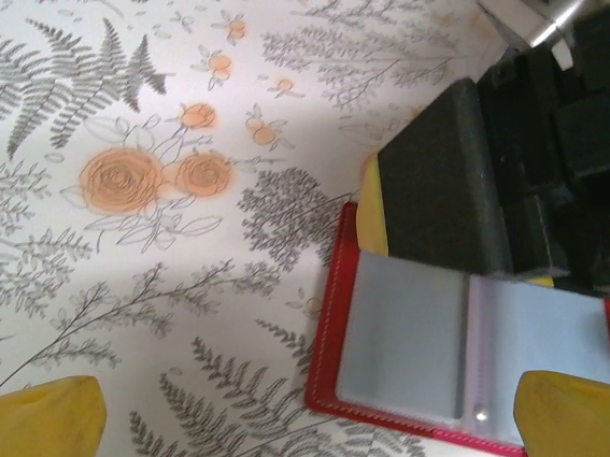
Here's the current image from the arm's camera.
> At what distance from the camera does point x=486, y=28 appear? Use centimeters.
About 32.1 cm
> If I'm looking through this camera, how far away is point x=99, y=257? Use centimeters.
About 19.4 cm
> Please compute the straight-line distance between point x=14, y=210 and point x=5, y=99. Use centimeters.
About 7.0 cm
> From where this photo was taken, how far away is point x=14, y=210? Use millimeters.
About 197 mm
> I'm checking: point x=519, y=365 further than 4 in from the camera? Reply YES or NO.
YES
